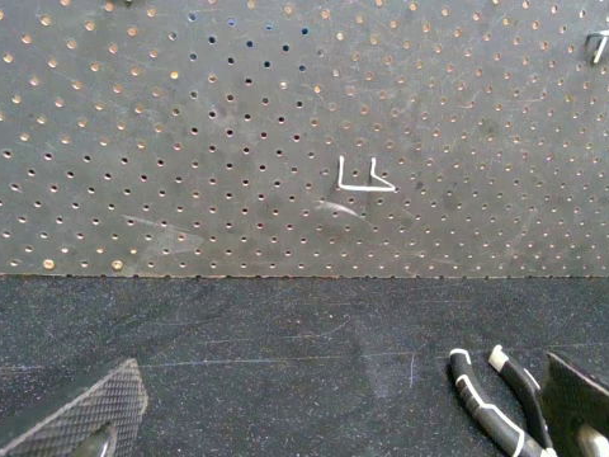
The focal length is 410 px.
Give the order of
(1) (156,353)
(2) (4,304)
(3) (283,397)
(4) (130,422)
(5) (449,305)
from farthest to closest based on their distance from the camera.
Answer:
1. (5) (449,305)
2. (2) (4,304)
3. (1) (156,353)
4. (3) (283,397)
5. (4) (130,422)

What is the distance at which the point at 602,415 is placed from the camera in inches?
2.60

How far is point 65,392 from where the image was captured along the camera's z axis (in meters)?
0.083

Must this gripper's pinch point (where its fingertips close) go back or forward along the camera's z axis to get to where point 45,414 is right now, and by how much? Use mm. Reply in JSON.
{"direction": "back", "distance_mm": 21}

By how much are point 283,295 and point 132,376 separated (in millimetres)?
267

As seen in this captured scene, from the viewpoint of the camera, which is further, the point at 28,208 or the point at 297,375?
the point at 28,208

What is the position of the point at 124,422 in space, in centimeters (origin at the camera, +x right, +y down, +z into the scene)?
(-4.1, 4.4, 9.6)

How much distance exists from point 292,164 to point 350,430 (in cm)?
20.1

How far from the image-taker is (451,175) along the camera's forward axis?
35.7 centimetres

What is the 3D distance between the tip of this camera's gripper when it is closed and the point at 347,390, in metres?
0.200

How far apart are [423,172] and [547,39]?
141 millimetres

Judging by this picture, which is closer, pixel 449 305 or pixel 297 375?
pixel 297 375

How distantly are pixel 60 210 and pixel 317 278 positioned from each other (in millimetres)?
219

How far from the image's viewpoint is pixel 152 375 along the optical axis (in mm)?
278

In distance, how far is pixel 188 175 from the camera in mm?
331

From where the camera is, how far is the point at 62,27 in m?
0.278

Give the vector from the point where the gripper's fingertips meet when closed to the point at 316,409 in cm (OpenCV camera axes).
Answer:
(0.1, 8.1, 16.9)

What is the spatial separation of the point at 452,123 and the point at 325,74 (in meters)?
0.115

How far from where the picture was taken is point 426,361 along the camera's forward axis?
308mm

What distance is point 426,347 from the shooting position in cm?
32.2

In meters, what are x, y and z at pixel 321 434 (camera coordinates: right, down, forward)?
(0.011, 0.126, 0.249)

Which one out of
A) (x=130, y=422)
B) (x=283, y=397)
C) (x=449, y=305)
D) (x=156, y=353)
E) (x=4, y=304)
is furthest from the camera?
(x=449, y=305)

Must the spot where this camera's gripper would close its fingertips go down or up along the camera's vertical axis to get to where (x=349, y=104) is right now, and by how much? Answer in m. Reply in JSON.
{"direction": "up", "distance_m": 0.133}

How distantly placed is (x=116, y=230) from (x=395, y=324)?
243 millimetres

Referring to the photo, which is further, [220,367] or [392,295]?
[392,295]

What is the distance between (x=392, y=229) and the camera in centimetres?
37.5

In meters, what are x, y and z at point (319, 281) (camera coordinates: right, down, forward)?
(0.014, 0.049, 0.385)
